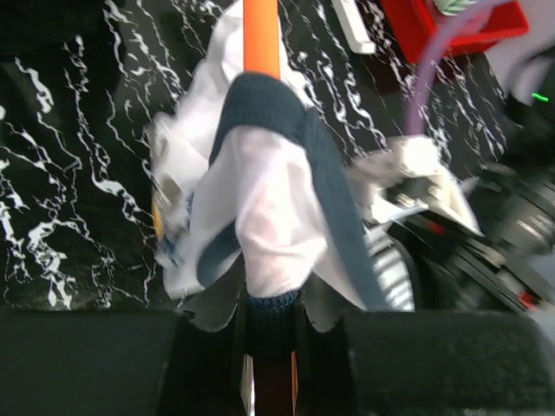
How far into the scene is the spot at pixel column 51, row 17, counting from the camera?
36.1 cm
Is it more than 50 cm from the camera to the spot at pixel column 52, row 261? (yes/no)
no
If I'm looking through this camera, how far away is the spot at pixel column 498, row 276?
20.4 cm
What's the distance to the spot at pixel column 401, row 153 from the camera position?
18.4 cm
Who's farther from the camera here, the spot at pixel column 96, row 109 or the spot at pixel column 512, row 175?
the spot at pixel column 96, row 109
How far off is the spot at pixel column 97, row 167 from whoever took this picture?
37.5 cm
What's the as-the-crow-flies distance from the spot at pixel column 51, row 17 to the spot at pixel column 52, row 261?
26.1 cm
